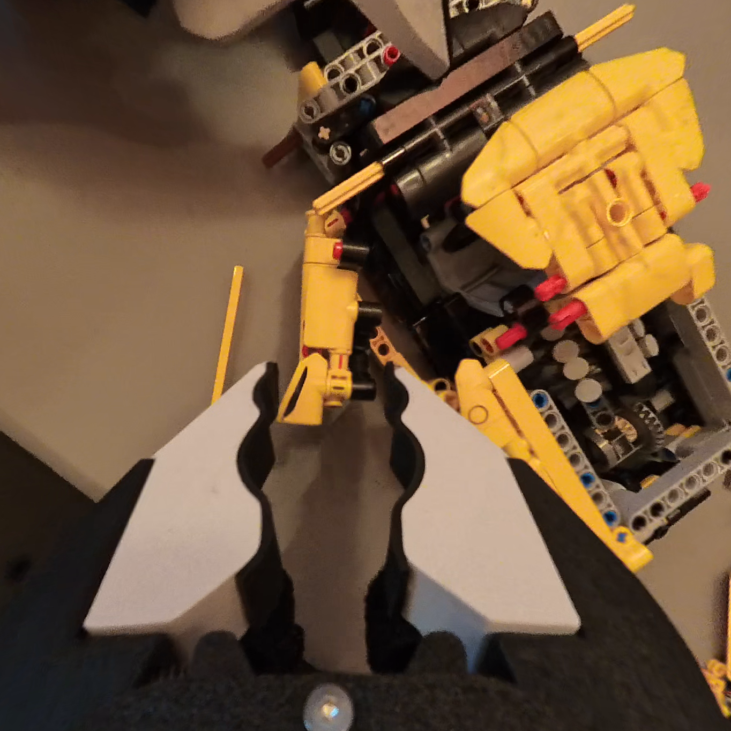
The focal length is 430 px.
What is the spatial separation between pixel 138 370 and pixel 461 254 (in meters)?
0.125

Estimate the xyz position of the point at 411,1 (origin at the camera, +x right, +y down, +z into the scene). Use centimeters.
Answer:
(1.1, -9.1, 12.3)

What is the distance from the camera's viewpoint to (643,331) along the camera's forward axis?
15.4 centimetres

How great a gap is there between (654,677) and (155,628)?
0.068 meters

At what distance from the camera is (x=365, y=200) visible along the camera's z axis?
0.150 meters

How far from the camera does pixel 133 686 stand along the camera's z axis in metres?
0.049

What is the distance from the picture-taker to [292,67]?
17.4 centimetres

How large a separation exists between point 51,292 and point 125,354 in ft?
0.110

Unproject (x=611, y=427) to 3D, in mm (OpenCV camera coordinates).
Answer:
(91, 24, 165)

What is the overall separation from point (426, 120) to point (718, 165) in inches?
6.01

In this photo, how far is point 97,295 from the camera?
160mm

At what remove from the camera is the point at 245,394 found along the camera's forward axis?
0.369 feet

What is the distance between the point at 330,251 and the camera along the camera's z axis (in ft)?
0.460

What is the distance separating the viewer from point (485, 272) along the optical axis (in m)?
0.149

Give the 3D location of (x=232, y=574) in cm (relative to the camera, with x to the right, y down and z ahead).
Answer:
(-2.1, 3.4, 6.4)

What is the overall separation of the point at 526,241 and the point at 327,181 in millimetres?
89

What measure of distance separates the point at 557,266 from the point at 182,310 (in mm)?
129

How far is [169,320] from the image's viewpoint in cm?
16.5
